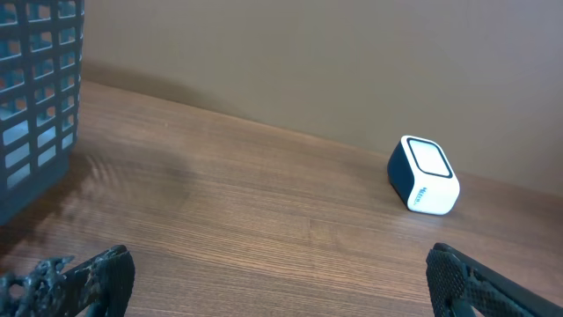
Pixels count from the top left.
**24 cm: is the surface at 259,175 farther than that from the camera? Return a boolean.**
true

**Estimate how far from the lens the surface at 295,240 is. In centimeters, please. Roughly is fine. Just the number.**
35

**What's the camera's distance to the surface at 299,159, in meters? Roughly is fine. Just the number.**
0.53

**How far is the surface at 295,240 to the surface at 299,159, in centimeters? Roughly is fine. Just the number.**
21

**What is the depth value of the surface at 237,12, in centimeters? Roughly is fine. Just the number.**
52

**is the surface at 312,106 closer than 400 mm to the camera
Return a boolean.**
false

